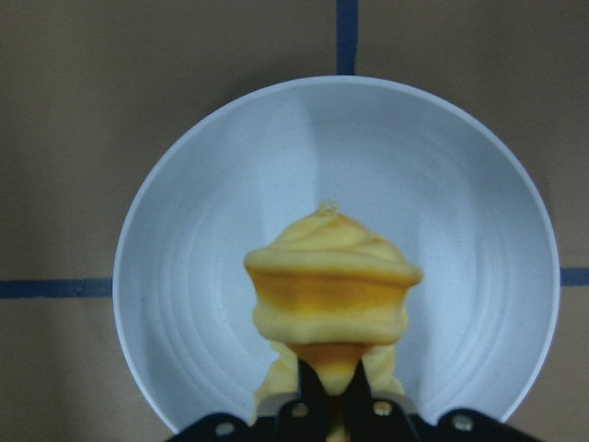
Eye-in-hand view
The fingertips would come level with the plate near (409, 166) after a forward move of 5.6 cm.
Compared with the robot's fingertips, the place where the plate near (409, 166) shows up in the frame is higher.
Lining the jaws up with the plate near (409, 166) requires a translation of 4.3 cm right and 7.8 cm up.
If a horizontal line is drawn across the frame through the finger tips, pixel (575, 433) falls below it.
